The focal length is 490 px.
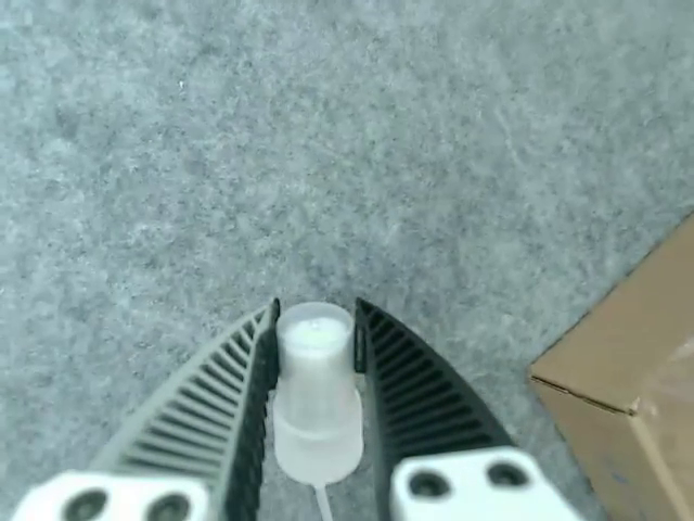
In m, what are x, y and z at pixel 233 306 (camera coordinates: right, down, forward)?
(-0.044, 0.017, 0.194)

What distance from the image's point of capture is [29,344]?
7.03 inches

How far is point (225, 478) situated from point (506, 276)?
0.181 m

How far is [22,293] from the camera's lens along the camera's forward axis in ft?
0.584

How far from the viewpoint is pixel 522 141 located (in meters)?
0.239

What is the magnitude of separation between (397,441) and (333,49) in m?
0.179

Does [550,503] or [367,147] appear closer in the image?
[550,503]

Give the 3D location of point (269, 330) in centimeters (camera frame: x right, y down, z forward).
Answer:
(-1.9, 1.7, 12.5)

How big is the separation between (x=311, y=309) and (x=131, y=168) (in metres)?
0.103

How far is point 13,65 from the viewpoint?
0.584 ft

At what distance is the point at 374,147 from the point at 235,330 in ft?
0.399

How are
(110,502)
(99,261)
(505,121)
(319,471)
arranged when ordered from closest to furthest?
(110,502) → (319,471) → (99,261) → (505,121)

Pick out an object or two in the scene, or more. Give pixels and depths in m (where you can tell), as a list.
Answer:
- thin dip tube (323, 500)
- cardboard box (618, 380): 0.201 m

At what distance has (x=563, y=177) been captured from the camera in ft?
0.804

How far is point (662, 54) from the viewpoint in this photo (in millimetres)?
273

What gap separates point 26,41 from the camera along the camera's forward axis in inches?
7.11

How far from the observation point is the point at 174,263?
0.193m

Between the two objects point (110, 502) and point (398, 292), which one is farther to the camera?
point (398, 292)
